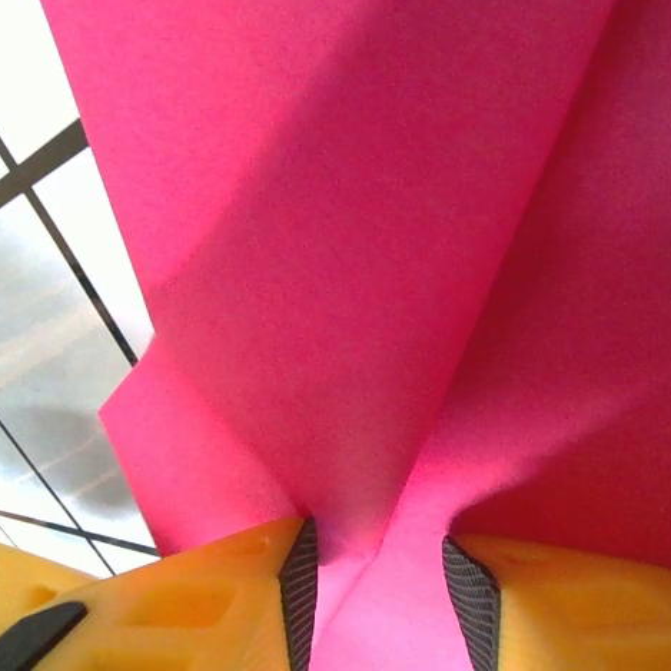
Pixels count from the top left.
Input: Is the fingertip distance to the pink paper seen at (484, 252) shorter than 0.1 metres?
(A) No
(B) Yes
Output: B
